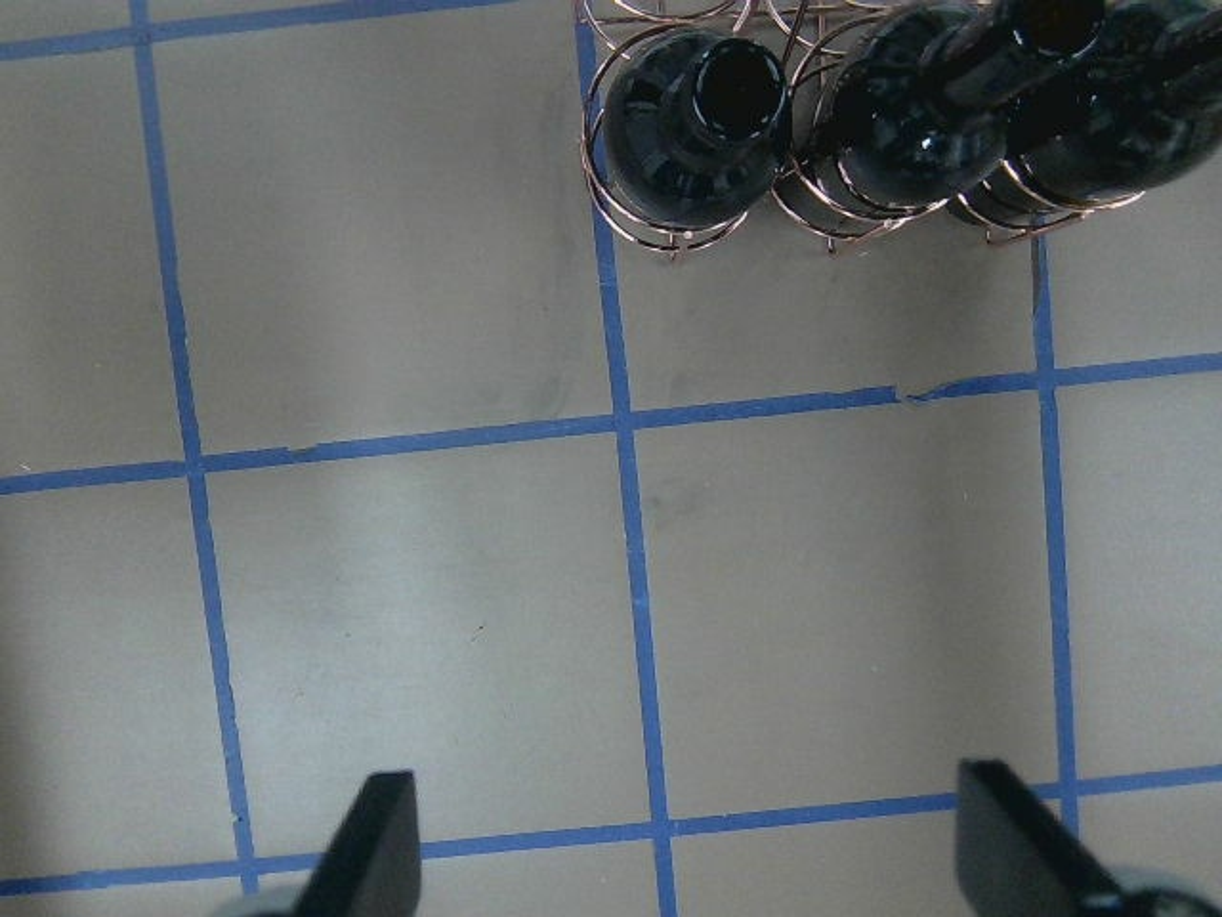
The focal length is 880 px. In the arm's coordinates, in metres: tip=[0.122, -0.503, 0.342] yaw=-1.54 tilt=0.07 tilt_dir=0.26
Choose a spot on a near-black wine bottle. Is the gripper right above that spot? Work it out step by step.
Near-black wine bottle: at (1117, 128)
Going straight down, the gripper lands at: (648, 546)
Offset right in the image ≈ 0.172 m
Offset up in the image ≈ 0.172 m
Image right, in the arm's axes = (cos(yaw), sin(yaw)) = (cos(-1.54), sin(-1.54)) = (0.031, -1.000)
Image up, in the arm's axes = (-sin(yaw), cos(yaw)) = (1.000, 0.031)
Move = offset right × image right + offset up × image up = 0.172 × (0.031, -1.000) + 0.172 × (1.000, 0.031) = (0.177, -0.167) m
Target = tip + move = (0.122, -0.503) + (0.177, -0.167) = (0.299, -0.670) m
Length of the move = √(0.177² + (-0.167)²) = 0.243 m
Lined up (within 0.02 m)? 0.243 ≥ 0.02, so no
